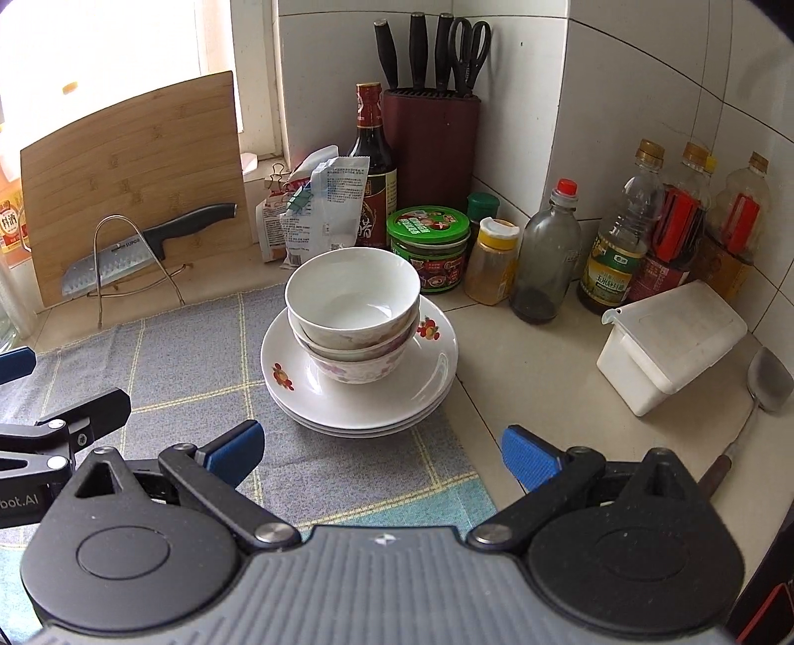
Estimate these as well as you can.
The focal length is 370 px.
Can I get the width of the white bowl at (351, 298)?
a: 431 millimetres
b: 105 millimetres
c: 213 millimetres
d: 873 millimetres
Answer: b
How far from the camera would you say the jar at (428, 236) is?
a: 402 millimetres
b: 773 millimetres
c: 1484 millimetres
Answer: a
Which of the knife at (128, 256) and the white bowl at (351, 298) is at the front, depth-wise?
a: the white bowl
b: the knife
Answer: a
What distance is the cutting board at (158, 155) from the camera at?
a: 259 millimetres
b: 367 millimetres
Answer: b
